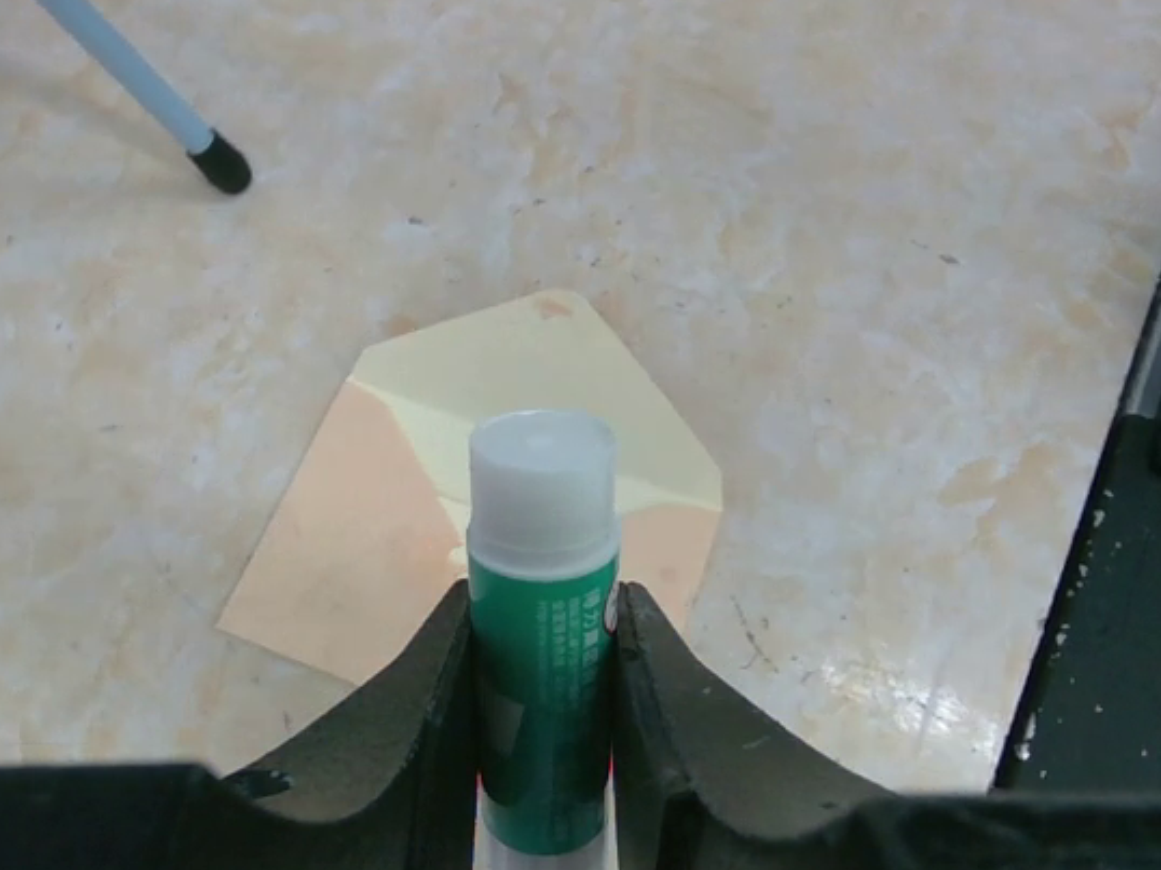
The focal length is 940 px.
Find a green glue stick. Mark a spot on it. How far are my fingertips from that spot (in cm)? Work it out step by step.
Where the fingertips would meet: at (550, 607), depth ≈ 14.9 cm
Green glue stick: at (544, 452), depth ≈ 10.5 cm
Forward = object depth − fingertip depth = 10.5 − 14.9 = -4.4 cm
Right of the fingertips ≈ -0.1 cm
Down from the fingertips ≈ -2.3 cm
Distance = √(forward² + right² + down²) = √((-4.4)² + (-0.1)² + (-2.3)²) = 5.0 cm
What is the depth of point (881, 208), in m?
0.420
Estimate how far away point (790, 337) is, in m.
0.394
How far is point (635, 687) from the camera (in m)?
0.109
